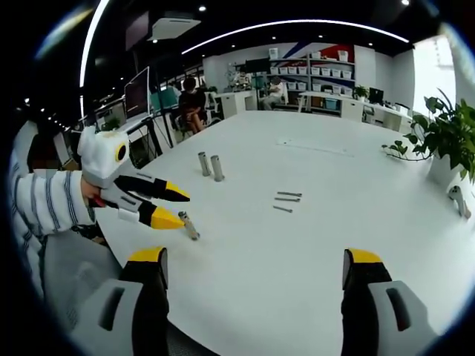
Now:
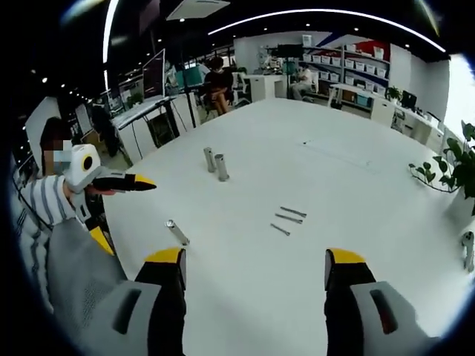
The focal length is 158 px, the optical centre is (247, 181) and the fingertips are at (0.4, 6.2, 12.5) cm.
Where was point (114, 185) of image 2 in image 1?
[131, 184]
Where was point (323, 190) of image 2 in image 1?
[311, 175]
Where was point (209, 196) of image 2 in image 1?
[210, 194]
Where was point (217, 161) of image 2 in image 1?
[212, 162]
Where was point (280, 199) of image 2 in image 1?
[275, 185]
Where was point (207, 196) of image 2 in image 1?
[208, 195]
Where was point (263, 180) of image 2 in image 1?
[256, 175]
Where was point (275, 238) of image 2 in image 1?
[280, 216]
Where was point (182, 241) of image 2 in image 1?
[192, 235]
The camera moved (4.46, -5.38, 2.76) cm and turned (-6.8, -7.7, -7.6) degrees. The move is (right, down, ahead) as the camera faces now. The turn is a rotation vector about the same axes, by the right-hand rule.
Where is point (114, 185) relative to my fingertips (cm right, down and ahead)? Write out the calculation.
Match in image 1: (131, 184)
Lens distortion: too large to triangulate
Depth by eye ≈ 21.3 cm
Right of the camera ≈ -24.5 cm
Down from the camera ≈ 0.8 cm
Offset = (right, down, depth) − fingertips = (-24.5, 0.8, 21.3) − (0.4, 6.2, 12.5) = (-24.9, -5.4, 8.8) cm
Between the fingers? no
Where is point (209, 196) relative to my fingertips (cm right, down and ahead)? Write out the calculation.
Match in image 1: (210, 194)
Lens distortion: small
With the camera's turn undone = (210, 194) rotated by (6.8, 7.7, 7.6) degrees = (232, 172)
Disparity in y = 172 − 196 = -24 px
Pixels from centre = 172 − 181 = -9 px
Depth = (focal length × move down − pixels from centre × move ahead) / disparity = (158 × (-5.38) − (-9) × 2.76) / (-24) = (-850.04 − (-24.84)) / (-24) = -825.2 / (-24) = 34.4 cm
Right of the camera = (x − centre x) × depth / focal length = (209 − 247) × 34.4 / 158 = -8.3 cm
Down from the camera = (y − centre y) × depth / focal length = (196 − 181) × 34.4 / 158 = 3.3 cm
Offset = (right, down, depth) − fingertips = (-8.3, 3.3, 34.4) − (0.4, 6.2, 12.5) = (-8.7, -2.9, 21.9) cm
Between the fingers? no
